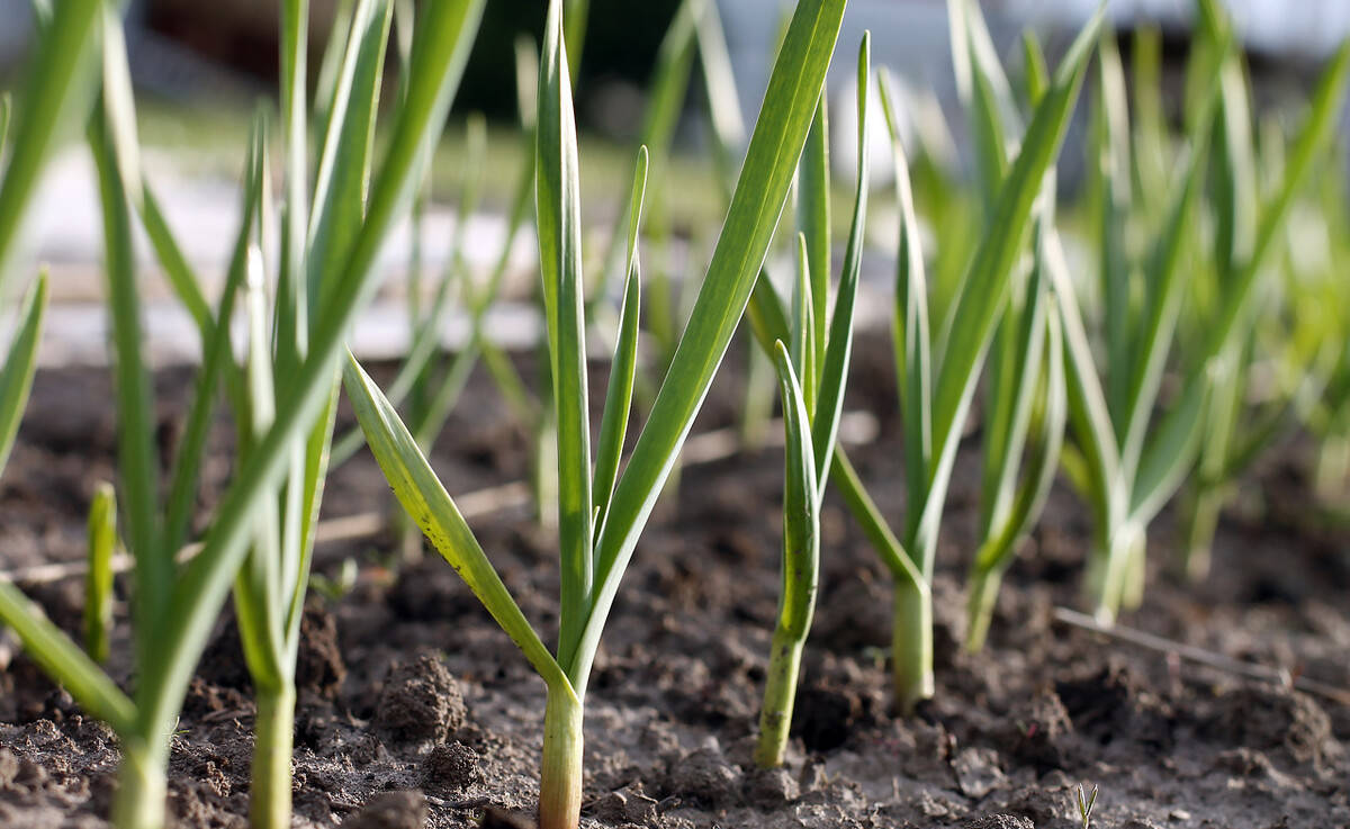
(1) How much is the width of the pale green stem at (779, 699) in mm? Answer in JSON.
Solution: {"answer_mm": 7}
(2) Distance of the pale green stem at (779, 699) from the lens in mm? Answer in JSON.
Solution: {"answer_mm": 379}
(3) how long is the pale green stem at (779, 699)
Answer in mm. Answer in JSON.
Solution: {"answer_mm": 32}
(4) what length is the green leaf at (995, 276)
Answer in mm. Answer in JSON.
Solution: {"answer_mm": 141}
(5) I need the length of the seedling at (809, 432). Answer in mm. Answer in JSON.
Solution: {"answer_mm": 163}
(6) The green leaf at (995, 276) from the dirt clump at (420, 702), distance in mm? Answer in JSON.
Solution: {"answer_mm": 173}
